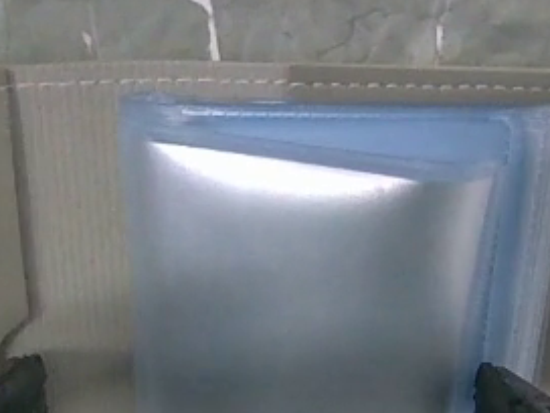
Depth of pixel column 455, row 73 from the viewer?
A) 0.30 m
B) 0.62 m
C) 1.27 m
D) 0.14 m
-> D)
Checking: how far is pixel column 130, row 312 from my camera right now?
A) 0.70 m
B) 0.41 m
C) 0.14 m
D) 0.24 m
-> C)
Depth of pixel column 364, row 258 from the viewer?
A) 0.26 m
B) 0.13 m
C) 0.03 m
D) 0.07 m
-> B)
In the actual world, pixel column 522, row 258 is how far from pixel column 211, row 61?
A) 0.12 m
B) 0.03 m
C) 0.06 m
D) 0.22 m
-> C)
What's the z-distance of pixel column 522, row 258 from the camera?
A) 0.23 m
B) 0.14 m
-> B)
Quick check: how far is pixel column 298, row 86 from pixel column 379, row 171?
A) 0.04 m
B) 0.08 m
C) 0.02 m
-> C)
